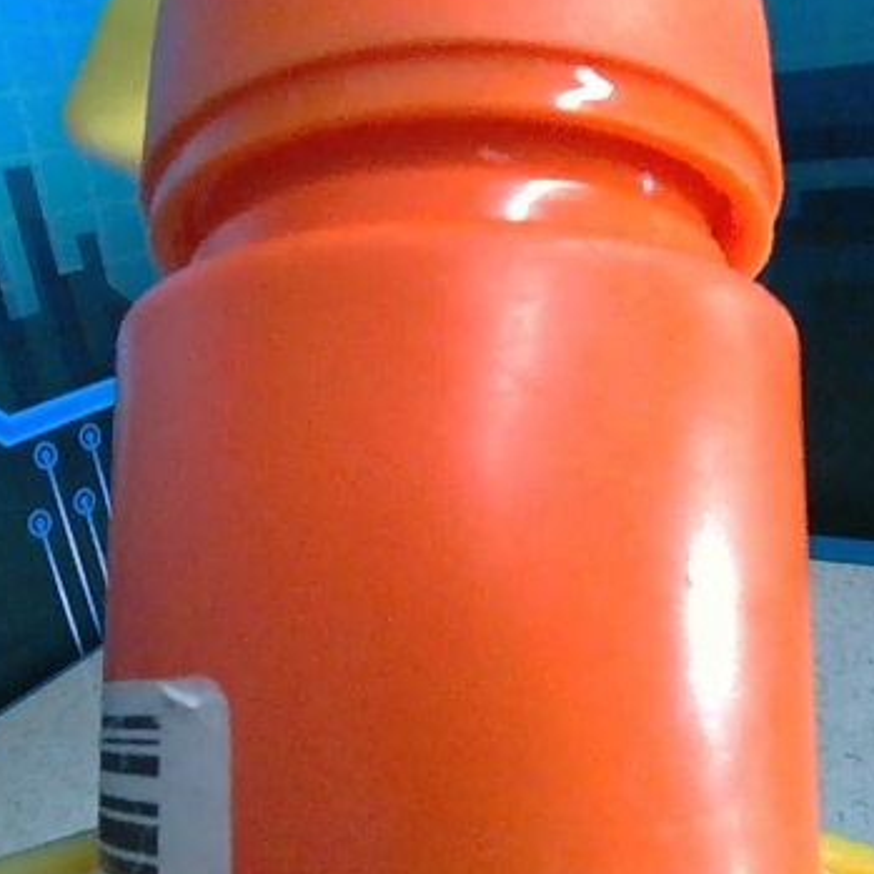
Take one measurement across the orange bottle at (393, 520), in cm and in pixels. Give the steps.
Physical size ~ 4.4 cm
Opposite edges: (116, 520), (802, 520)
Size in the image = 802 - 116 = 686 px
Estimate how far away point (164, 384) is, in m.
0.059
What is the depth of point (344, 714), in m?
0.051
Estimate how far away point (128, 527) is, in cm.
6.1
